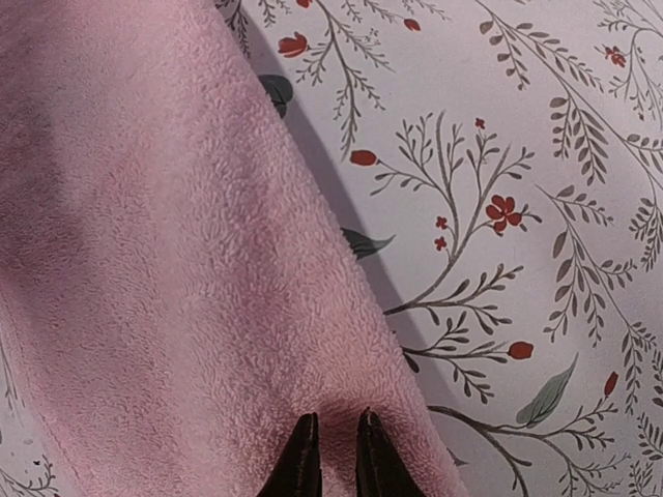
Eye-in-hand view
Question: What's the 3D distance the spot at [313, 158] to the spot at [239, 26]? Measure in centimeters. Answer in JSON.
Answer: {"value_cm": 6.6}

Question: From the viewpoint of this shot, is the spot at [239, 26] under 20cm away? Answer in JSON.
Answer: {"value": true}

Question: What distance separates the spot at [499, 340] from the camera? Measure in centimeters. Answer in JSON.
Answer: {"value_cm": 10.6}

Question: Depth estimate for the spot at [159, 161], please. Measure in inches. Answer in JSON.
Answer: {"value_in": 3.9}

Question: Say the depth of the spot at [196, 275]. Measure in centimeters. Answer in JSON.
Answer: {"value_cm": 9.5}

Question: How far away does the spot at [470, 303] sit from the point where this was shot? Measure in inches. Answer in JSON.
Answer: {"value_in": 4.2}

